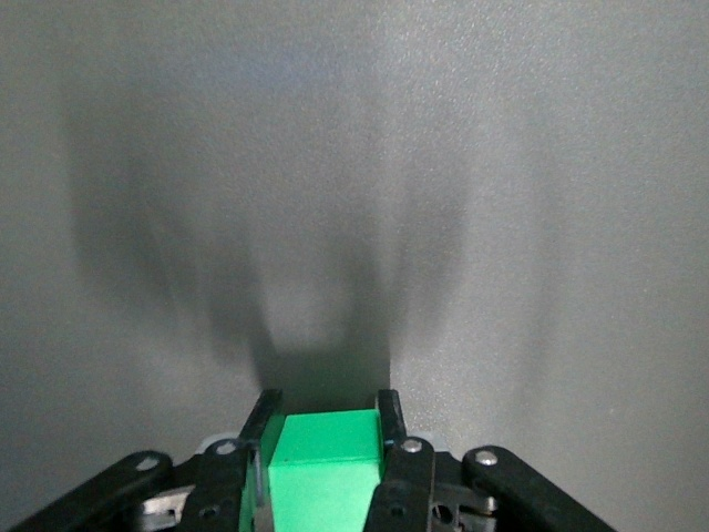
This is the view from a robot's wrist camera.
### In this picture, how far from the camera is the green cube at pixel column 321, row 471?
12.5 centimetres

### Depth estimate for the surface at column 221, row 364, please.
16.5 centimetres

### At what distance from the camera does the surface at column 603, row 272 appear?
15.8 centimetres

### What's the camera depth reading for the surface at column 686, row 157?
15.0 centimetres

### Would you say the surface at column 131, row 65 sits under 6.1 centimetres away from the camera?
no

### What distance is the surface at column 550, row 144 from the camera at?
14.9 centimetres

